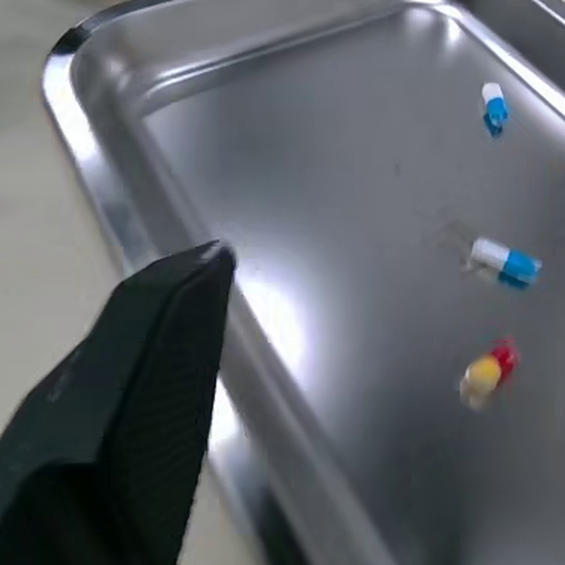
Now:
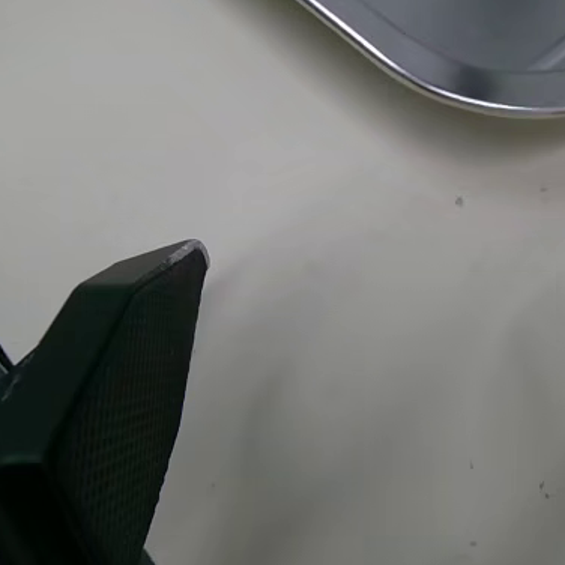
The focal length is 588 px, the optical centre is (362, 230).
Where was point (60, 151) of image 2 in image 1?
out of view
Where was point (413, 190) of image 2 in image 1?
out of view
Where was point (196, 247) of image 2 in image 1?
on the gripper
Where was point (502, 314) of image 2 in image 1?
out of view
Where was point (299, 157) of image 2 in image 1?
out of view
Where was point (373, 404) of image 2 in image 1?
out of view
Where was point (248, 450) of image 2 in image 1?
out of view
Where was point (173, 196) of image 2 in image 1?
out of view
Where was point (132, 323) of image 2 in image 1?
on the gripper
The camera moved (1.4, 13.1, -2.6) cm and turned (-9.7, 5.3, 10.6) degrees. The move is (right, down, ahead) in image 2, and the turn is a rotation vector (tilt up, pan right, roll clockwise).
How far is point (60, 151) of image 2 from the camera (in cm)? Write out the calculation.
In image 1: out of view, so can't triangulate
Estimated depth ≈ 14.7 cm
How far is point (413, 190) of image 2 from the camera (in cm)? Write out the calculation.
In image 1: out of view, so can't triangulate
Estimated depth ≈ 14.6 cm
